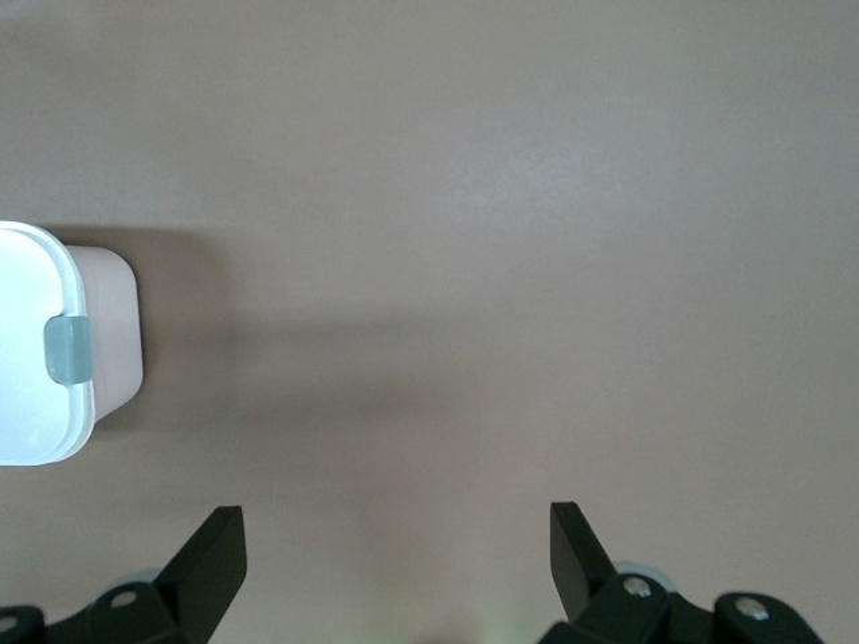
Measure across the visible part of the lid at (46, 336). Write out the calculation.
Actual size ≈ 22.8 cm
Opposite edges: (46, 232), (46, 462)
Size in the image = 462 - 232 = 230 px
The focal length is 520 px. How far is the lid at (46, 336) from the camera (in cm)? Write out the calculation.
Depth = focal length * actual size / size in the image = 520 * 22.8 / 230 = 51.5 cm
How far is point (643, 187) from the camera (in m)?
0.59
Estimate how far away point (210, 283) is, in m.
0.63
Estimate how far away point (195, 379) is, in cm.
65.4
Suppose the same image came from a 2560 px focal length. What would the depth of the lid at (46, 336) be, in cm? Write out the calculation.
Depth = focal length * actual size / size in the image = 2560 * 22.8 / 230 = 253.8 cm
